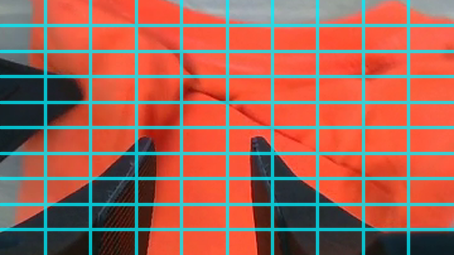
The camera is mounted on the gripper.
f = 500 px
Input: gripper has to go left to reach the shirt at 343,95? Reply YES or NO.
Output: NO
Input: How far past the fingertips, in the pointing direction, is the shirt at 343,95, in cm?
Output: 6.7
